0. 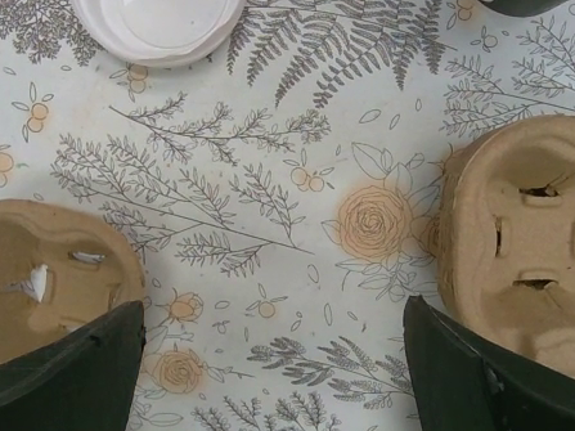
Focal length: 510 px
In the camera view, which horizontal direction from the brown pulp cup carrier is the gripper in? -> right
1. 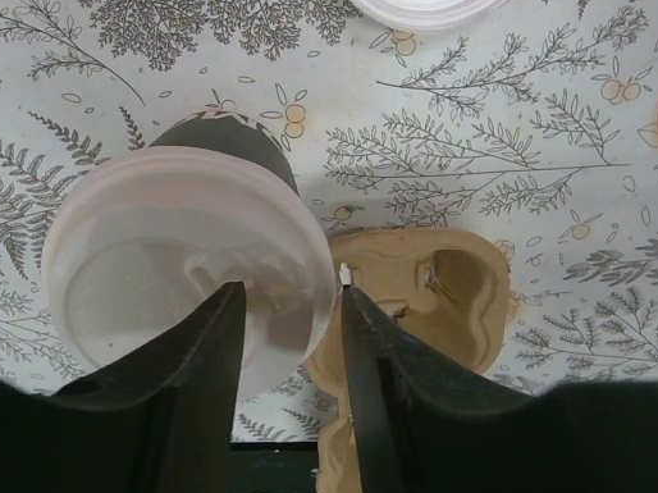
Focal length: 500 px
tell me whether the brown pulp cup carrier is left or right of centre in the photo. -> right
